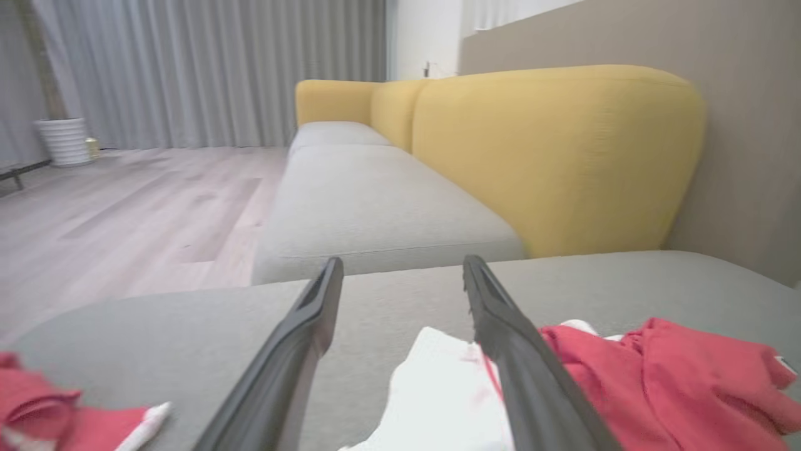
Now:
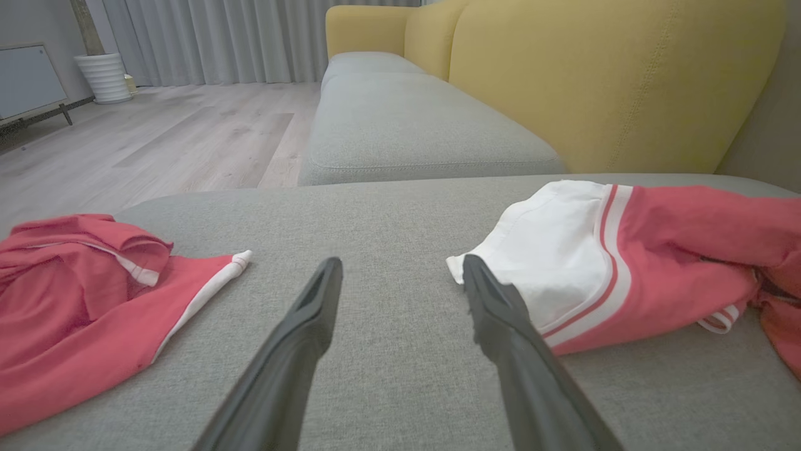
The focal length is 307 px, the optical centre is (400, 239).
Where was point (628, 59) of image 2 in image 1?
[571, 148]
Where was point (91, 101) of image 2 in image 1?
[47, 164]
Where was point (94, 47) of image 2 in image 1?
[57, 112]
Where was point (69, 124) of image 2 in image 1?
[19, 189]
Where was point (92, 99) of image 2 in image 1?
[49, 162]
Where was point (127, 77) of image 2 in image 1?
[90, 141]
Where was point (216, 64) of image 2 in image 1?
[186, 129]
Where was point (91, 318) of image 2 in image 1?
out of view
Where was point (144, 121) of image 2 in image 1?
[102, 187]
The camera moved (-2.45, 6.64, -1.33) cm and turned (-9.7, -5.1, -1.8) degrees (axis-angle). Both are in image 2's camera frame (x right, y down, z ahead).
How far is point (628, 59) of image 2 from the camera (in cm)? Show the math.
In image 1: (571, 148)
Lens distortion: too large to triangulate
Estimated depth ~ 53.3 cm
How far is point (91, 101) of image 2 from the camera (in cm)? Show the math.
In image 1: (47, 164)
Lens distortion: too large to triangulate
Estimated depth ~ 246.2 cm
